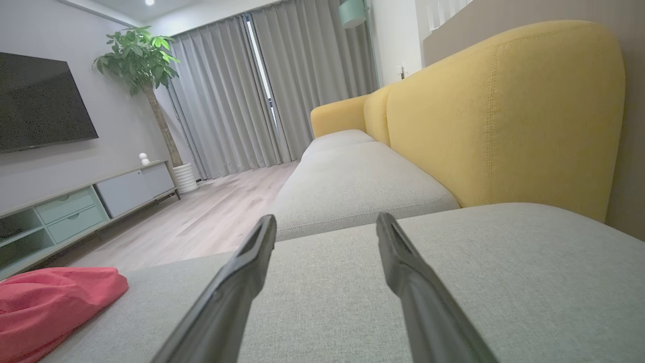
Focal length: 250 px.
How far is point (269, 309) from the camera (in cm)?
29.8
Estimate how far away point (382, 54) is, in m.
2.71
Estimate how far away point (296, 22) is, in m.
3.17
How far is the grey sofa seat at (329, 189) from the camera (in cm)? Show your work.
Real size ≈ 49.6 cm
Opposite edges: (274, 200), (424, 172)
Size in pixels = √((424 − 274)² + (200 − 172)²) = 153 px
Distance = focal length × real size ÷ size in pixels = 250 × 49.6 ÷ 153 = 81.0 cm
